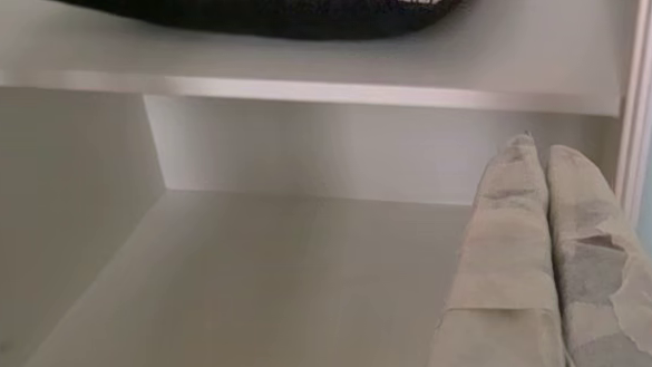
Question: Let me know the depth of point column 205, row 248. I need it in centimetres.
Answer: Around 123.1 cm.

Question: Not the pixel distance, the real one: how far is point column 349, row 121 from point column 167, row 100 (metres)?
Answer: Somewhere around 0.312 m.

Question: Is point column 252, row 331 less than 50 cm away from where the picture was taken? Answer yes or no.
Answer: No.

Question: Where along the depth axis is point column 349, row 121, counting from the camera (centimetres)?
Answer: Maybe 118.4 cm.

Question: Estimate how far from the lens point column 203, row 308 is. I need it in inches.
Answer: Somewhere near 43.8 in.

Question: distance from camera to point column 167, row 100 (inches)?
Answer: About 50.3 in from the camera.

